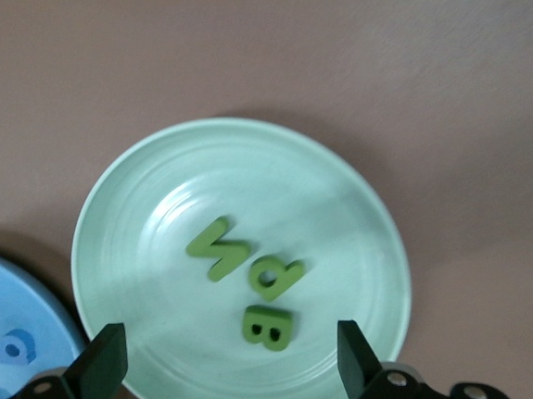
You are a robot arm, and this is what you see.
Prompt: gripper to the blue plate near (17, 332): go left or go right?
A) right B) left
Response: B

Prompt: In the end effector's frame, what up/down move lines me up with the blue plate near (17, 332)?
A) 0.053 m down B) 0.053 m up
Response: A

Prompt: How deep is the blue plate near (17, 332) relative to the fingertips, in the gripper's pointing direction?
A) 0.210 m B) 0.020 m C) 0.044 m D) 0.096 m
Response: D

